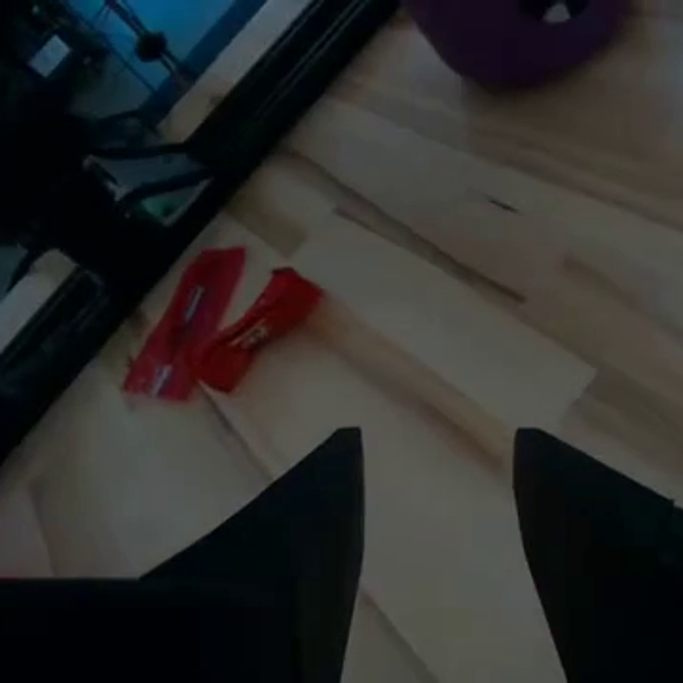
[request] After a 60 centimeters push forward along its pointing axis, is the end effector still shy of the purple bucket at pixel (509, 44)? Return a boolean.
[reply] false
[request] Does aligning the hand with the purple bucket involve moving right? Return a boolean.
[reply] true
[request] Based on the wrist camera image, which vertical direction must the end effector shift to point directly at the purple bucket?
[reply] up
